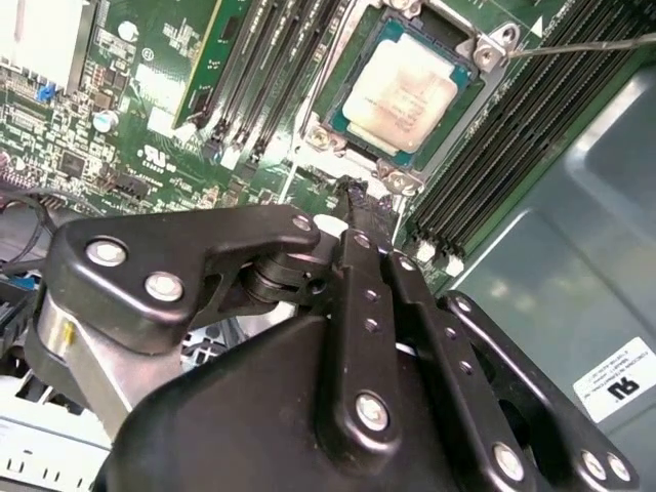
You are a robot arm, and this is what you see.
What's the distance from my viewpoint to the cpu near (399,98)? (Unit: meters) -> 0.187 meters from the camera.
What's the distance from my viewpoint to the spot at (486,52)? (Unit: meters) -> 0.180 meters from the camera.
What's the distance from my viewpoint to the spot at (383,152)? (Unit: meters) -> 0.204 meters from the camera.
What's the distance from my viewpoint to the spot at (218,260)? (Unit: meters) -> 0.090 meters from the camera.
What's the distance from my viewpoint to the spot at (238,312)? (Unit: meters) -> 0.106 meters from the camera.
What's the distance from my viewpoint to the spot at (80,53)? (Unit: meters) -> 0.182 meters from the camera.
